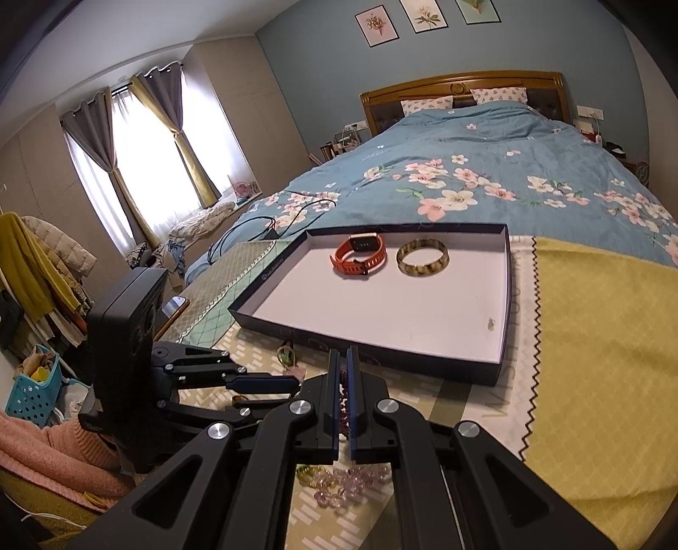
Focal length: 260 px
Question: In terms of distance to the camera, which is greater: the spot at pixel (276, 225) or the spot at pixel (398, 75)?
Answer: the spot at pixel (398, 75)

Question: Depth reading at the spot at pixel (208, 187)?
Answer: 2.25m

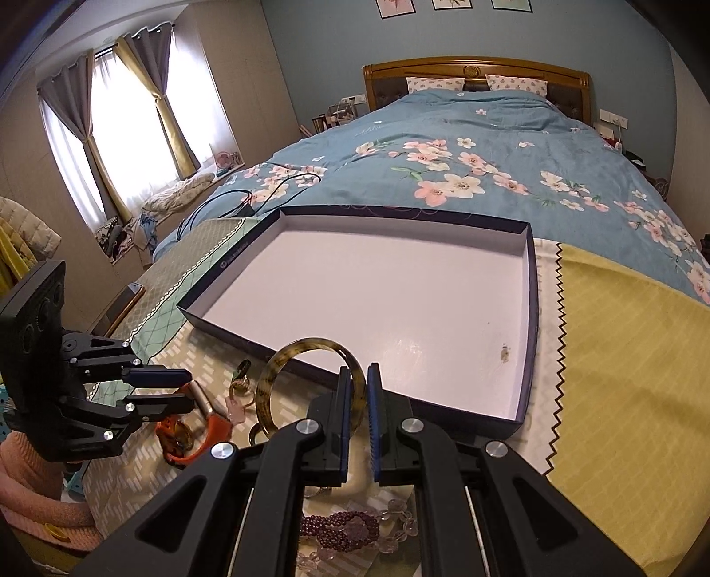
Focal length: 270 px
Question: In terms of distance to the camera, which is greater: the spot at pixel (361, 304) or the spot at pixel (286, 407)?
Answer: the spot at pixel (361, 304)

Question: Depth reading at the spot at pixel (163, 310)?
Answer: 0.29m

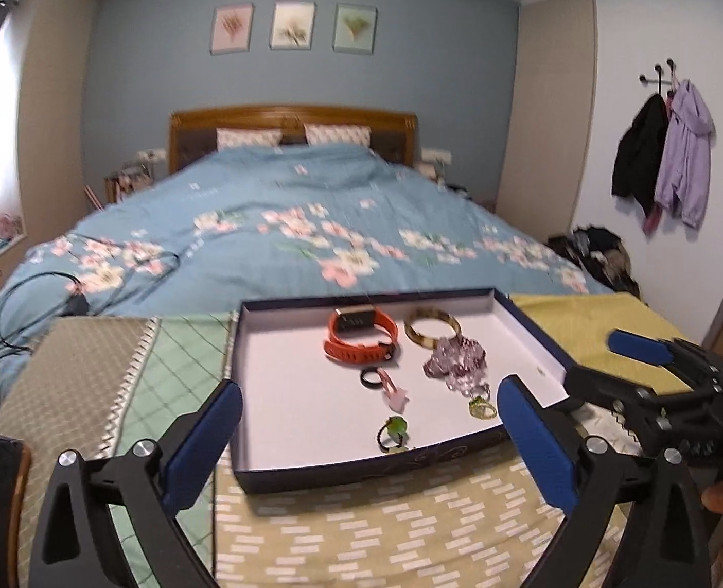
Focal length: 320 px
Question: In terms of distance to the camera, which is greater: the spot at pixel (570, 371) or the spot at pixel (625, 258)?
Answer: the spot at pixel (625, 258)

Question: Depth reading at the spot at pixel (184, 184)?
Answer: 1.28m

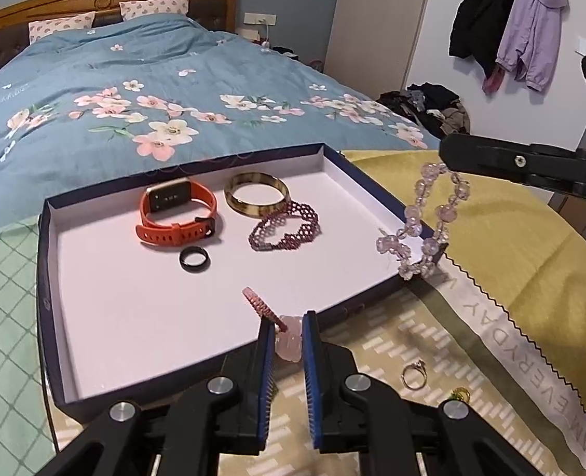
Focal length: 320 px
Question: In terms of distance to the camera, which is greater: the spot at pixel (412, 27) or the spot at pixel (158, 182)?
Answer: the spot at pixel (412, 27)

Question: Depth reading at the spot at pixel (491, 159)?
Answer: 0.13m

